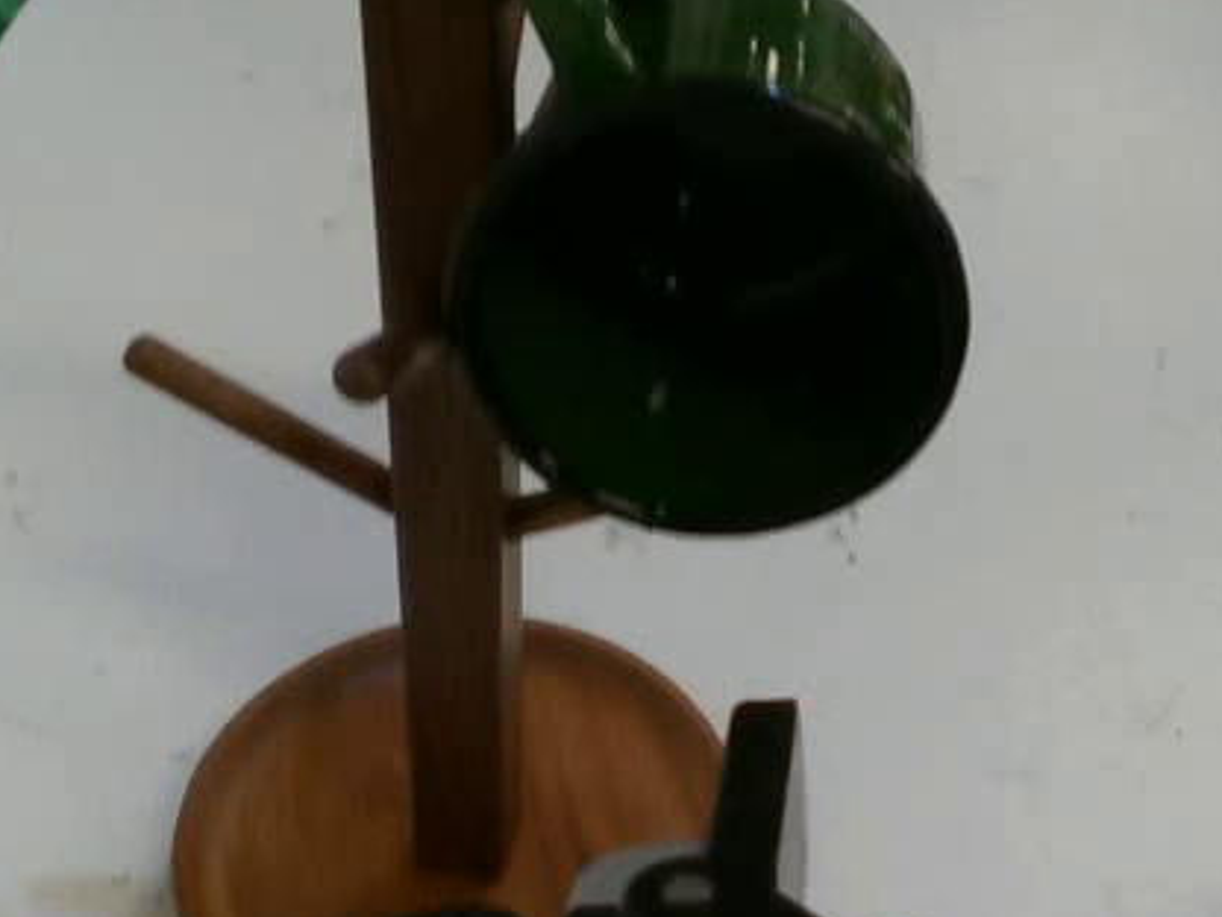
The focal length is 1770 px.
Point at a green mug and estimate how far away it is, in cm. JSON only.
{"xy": [709, 301], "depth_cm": 38.4}
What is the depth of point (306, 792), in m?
0.48
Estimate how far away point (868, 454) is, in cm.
33.0
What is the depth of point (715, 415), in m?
0.36
